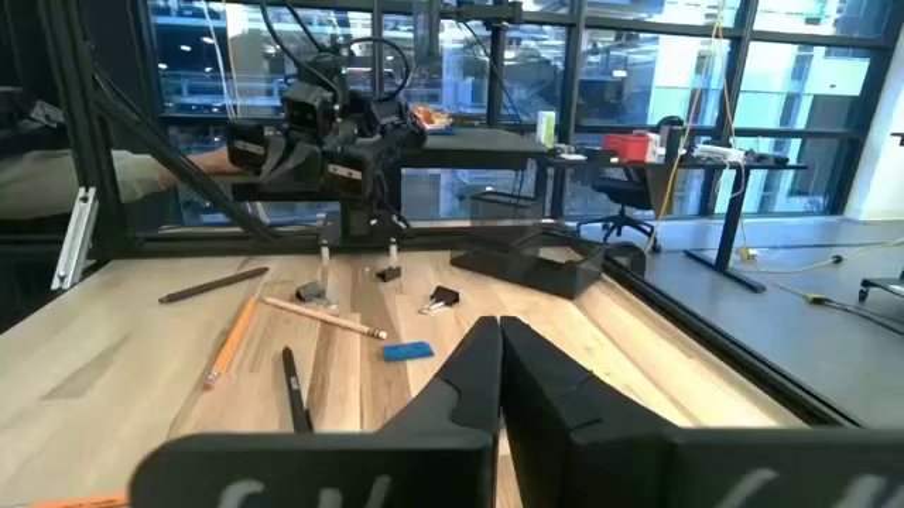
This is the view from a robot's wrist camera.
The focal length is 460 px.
> If the robot turned its wrist camera as little as possible so that the black pen seen at <293, 383> ended up dead centre, would it turn right or left?
left
> After rotating the picture half a turn, is the orange pencil seen at <236, 333> on the left or right of the blue eraser seen at <415, 350>?
right
> Measured horizontally, which is nearer the left border of the photo: the blue eraser seen at <415, 350> or the orange pencil seen at <236, 333>?
the orange pencil
> Would the black pen seen at <293, 383> survive a crop that discards everything to the right of the gripper?
yes
